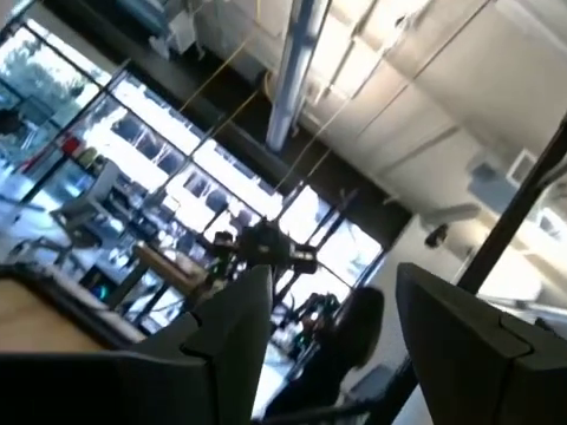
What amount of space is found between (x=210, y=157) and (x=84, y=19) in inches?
88.59

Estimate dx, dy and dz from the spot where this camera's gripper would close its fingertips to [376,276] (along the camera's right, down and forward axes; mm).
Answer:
(1043, 712, 4192)

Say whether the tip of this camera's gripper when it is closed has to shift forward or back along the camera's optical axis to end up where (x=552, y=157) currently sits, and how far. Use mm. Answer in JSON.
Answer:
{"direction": "forward", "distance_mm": 634}

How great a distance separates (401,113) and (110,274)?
2.571 m

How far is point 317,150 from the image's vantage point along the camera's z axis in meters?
4.620

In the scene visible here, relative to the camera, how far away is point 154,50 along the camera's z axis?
4618mm

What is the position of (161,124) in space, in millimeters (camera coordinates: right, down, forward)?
(-1412, -1021, 4512)

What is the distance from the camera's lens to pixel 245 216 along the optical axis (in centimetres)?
444.1

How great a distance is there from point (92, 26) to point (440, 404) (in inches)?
219.02

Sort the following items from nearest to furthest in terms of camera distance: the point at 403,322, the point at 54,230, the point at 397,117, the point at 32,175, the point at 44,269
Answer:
the point at 403,322
the point at 44,269
the point at 397,117
the point at 54,230
the point at 32,175

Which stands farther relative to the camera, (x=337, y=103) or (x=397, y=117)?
(x=337, y=103)

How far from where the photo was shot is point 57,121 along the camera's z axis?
445.0 centimetres

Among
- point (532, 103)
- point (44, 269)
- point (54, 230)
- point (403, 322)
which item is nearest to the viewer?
point (403, 322)

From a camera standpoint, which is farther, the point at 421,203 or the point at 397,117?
the point at 421,203

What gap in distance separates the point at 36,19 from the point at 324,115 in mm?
3575

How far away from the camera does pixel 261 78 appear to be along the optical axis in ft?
14.789

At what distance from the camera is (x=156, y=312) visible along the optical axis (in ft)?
9.692

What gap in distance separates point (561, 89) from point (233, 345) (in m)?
2.622

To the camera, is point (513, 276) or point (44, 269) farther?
point (513, 276)

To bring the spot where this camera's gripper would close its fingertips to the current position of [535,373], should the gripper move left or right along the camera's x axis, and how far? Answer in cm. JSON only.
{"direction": "right", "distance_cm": 2.0}

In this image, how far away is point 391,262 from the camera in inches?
169.22

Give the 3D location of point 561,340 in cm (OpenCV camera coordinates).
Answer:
(4.7, 2.1, 6.1)

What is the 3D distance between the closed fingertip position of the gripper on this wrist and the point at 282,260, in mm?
554

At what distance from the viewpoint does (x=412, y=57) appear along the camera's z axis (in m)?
2.607

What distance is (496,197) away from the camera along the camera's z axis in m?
2.702

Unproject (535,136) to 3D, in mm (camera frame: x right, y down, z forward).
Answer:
(1668, -504, 2437)

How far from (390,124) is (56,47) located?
12.932 feet
